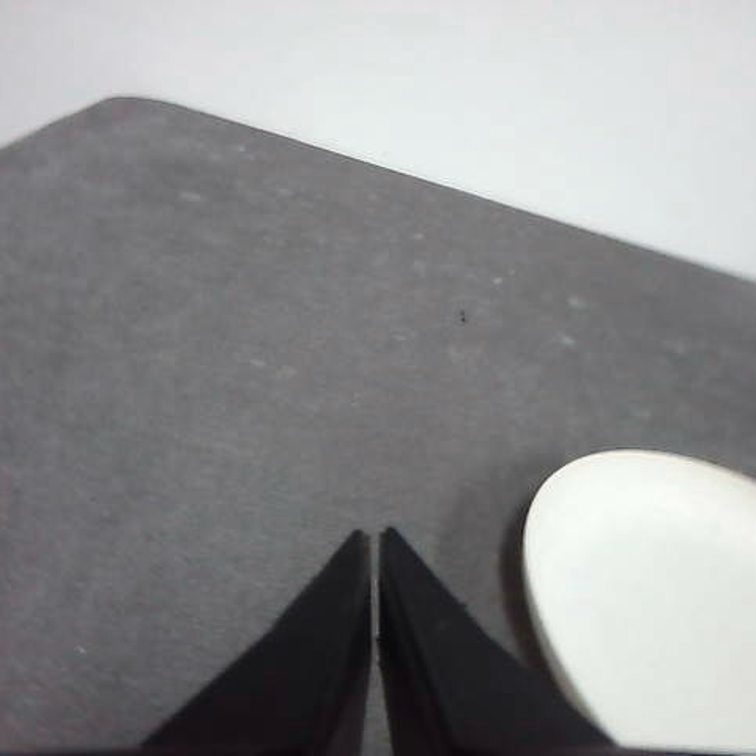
In the gripper's forward direction, the gap from the tips to the white plate near (695, 607) measures 15.1 cm.
Seen from the wrist camera, the white plate near (695, 607) is offset from the fingertips by 13.7 cm to the right.
Seen from the wrist camera, the white plate near (695, 607) sits off the gripper axis vertically, at 13.0 cm down.
